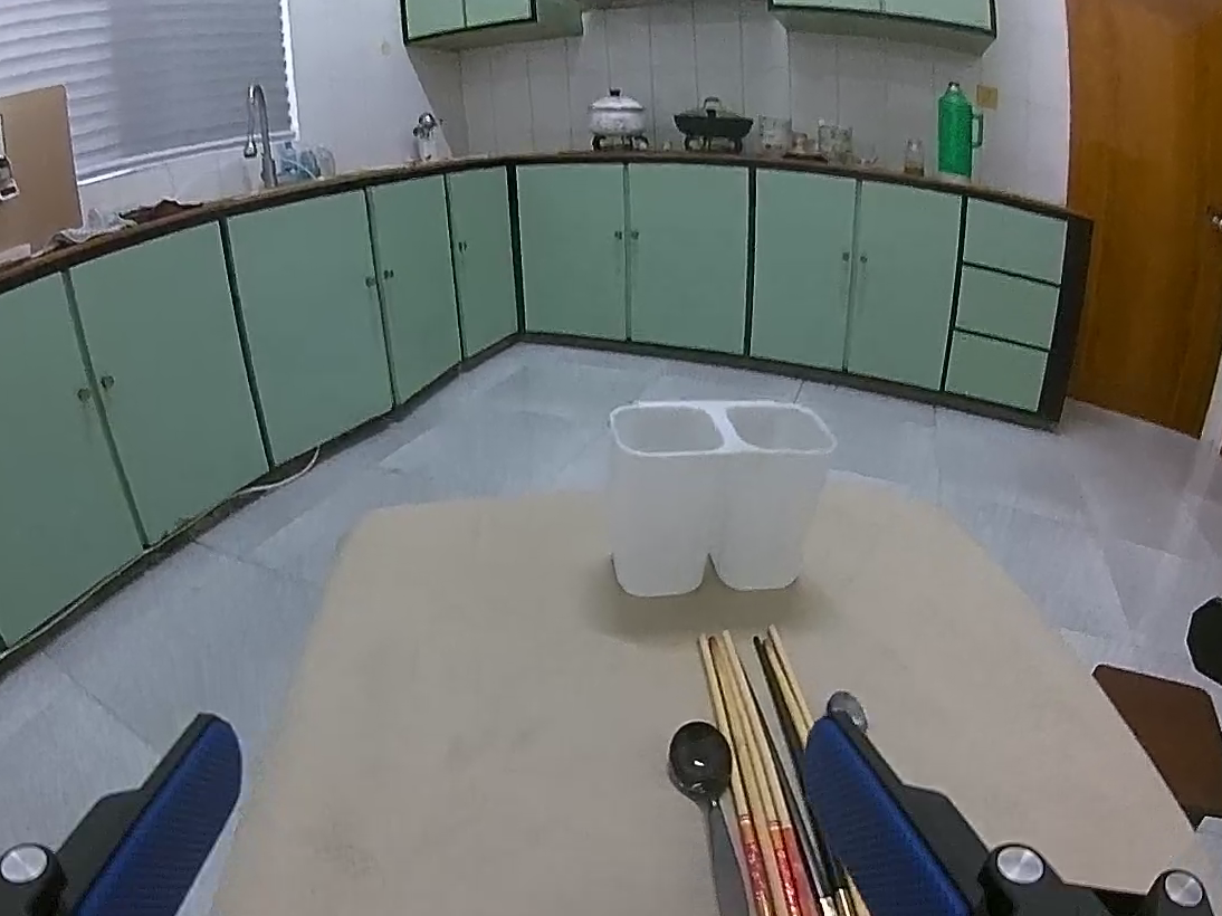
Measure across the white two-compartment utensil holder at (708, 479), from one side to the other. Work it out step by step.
True size ≈ 13.0 cm
Opposite edges: (722, 402), (722, 580)
Size in pixels = 580 - 402 = 178 px
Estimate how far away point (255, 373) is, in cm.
162.1
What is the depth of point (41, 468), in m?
1.156
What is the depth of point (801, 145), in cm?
198.8
